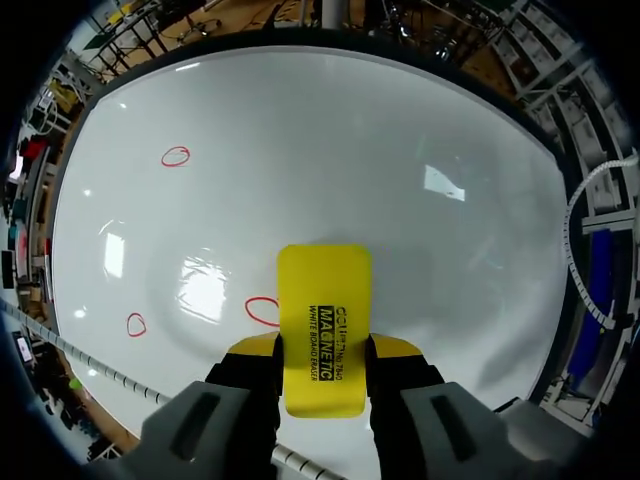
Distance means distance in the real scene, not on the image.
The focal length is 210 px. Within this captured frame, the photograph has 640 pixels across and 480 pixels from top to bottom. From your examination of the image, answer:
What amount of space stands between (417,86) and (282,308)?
0.223m

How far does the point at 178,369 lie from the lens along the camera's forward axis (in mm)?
131

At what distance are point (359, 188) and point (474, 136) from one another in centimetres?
13.9

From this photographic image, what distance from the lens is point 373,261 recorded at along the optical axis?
0.140 metres

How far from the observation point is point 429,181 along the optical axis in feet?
0.471

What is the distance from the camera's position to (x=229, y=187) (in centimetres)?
14.0

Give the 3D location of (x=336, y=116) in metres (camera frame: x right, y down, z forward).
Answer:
(0.009, -0.102, 0.145)

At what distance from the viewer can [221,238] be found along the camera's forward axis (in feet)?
0.453

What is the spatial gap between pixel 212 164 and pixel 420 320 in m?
0.199

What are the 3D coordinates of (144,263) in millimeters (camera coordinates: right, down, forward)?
(-160, 16, 135)

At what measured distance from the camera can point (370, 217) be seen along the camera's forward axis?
0.463 ft

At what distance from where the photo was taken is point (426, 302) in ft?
0.456

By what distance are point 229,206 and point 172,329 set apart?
0.380ft

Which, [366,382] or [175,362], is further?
[175,362]

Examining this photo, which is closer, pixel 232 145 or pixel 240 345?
pixel 240 345

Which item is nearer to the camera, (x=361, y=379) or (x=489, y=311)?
(x=361, y=379)

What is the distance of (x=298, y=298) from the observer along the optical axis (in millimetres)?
96

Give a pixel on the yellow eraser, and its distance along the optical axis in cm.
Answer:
(323, 290), 9.7 cm
